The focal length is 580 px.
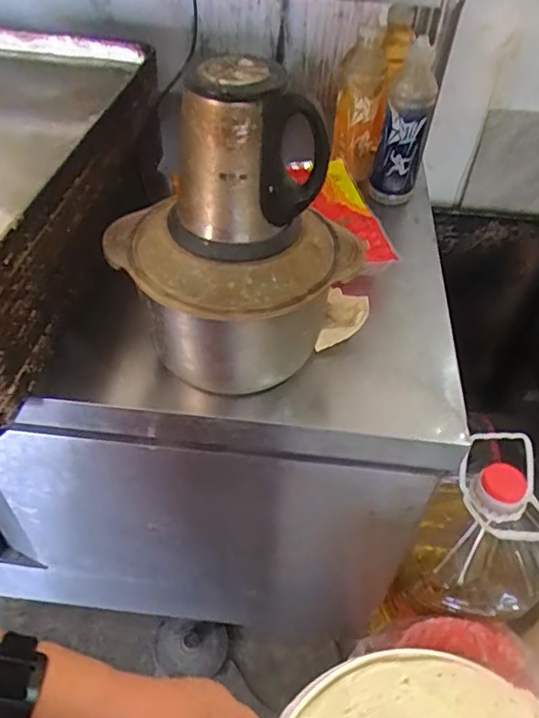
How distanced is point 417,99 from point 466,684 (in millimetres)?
728

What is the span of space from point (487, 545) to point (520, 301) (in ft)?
2.347

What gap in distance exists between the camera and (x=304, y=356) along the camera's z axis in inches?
23.67

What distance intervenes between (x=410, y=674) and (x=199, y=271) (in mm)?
428

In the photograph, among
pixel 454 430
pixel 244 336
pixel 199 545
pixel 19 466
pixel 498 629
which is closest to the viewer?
pixel 244 336

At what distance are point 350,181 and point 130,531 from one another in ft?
2.047

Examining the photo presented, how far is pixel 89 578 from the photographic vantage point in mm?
989

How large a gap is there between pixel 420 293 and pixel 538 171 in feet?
2.288

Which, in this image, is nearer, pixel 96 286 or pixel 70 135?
pixel 96 286

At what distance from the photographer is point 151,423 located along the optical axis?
0.632 metres

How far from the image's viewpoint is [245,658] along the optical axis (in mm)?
1141

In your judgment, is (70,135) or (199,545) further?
(199,545)

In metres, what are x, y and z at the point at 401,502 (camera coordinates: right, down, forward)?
(0.163, 0.177, 0.710)

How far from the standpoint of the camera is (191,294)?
20.63 inches

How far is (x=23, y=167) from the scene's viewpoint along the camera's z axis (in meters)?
0.669

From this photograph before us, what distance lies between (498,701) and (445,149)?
1038 mm

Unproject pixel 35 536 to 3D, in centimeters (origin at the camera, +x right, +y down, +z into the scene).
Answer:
(-36.0, 27.4, 88.8)

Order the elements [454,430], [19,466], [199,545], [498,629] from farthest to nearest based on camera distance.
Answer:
[498,629]
[199,545]
[19,466]
[454,430]

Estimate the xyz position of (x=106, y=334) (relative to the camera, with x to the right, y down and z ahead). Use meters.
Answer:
(-0.201, -0.030, 0.709)

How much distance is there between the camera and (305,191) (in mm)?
538

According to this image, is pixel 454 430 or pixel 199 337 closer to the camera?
pixel 199 337

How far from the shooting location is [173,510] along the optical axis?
0.772 metres

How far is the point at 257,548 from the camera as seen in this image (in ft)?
2.808
